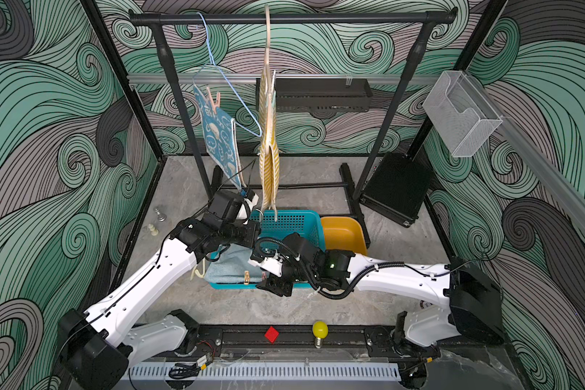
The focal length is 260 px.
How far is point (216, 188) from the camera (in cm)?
107.4
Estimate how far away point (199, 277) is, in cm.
76.5
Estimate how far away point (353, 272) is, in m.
0.536
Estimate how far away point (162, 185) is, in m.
1.126
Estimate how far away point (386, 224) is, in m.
1.006
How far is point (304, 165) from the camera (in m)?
1.209
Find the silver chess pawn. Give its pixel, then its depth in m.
(162, 217), 1.004 m
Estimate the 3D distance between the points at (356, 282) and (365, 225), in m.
0.486
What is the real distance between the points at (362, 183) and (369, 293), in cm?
36.6
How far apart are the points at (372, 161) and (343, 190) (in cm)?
26.9
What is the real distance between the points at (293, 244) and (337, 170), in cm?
66.3
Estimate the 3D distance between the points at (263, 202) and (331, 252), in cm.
24.5
